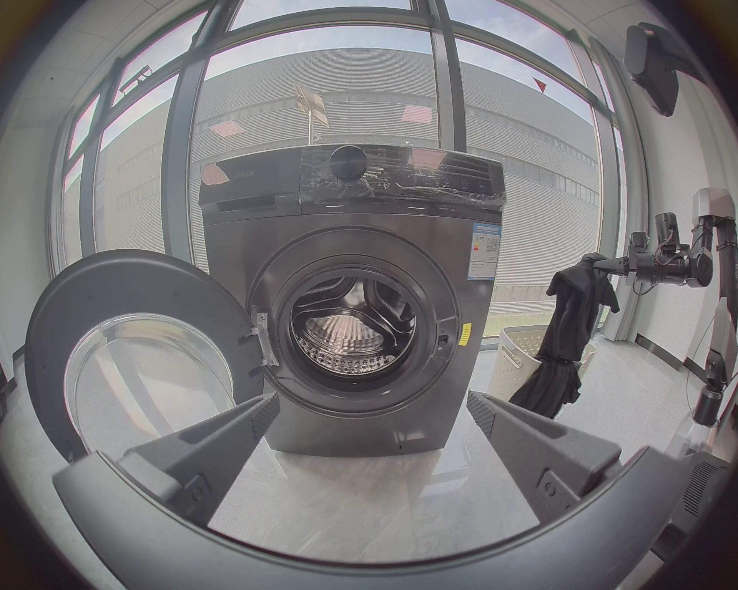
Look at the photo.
Is it the spot at pixel (379, 297) or the spot at pixel (229, 180) that's farther from the camera? Answer in a sentence. -> As for the spot at pixel (379, 297) and the spot at pixel (229, 180), the farther away is the spot at pixel (379, 297).
Can you tell how far the spot at pixel (262, 242) is from the camera (centimeters)? Answer in a sentence. -> As far as I can tell, the spot at pixel (262, 242) is 32.6 centimetres from the camera.
How far does the spot at pixel (348, 448) lie from the point of view of this shot (centimeters)? Answer in a sentence. -> The spot at pixel (348, 448) sits 51.4 centimetres from the camera.
Give me the depth of the spot at pixel (313, 317). Give it in centimeters. Answer in a sentence. -> The distance from the camera to the spot at pixel (313, 317) is 68.6 centimetres.
